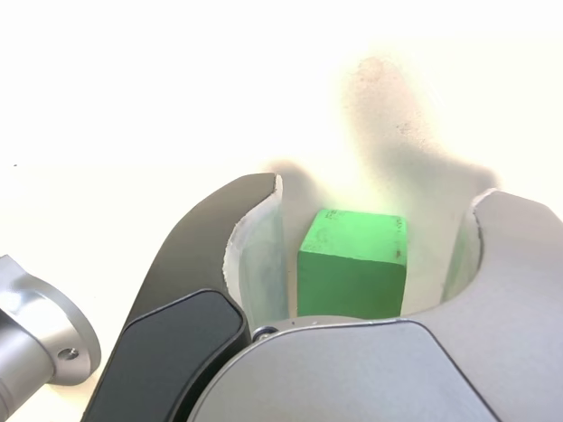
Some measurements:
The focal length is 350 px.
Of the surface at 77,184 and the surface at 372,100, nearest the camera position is the surface at 372,100.
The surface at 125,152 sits 189 mm from the camera.
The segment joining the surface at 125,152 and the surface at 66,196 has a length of 62 mm.
